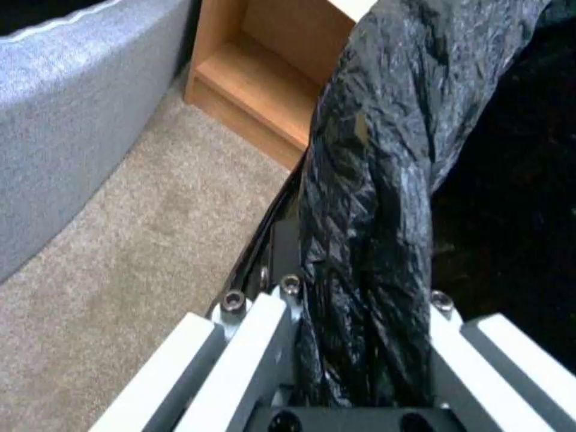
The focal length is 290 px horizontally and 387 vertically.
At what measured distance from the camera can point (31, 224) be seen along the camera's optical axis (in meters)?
0.321

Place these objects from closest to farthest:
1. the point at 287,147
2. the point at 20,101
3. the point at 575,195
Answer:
the point at 575,195
the point at 20,101
the point at 287,147

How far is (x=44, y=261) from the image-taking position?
0.352 meters

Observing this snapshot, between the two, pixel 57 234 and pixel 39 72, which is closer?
pixel 39 72

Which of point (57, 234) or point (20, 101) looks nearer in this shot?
point (20, 101)

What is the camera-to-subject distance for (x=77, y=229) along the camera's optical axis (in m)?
0.390

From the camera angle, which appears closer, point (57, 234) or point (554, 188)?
point (554, 188)

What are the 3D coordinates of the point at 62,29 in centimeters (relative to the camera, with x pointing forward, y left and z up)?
(28.8, 22.3, 13.7)

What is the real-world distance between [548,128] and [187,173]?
0.496 metres

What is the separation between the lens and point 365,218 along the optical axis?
0.285 feet

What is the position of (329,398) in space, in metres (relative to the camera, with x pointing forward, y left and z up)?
(0.090, -0.013, -0.043)

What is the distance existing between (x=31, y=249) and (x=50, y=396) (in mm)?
132

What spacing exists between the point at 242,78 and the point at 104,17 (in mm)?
365

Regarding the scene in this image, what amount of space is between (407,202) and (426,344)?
28mm

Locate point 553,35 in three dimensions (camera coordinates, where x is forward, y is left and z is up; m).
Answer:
(0.144, -0.131, 0.066)

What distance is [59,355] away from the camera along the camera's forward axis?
0.311 meters

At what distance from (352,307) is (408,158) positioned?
0.036 m

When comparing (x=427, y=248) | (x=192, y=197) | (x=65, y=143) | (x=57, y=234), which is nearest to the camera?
(x=427, y=248)

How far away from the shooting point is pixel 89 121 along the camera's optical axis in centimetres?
34.7

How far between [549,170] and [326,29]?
27.53 inches

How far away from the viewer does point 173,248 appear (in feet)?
1.444

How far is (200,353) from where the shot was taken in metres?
0.074

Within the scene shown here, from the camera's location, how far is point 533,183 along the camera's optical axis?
0.189 m
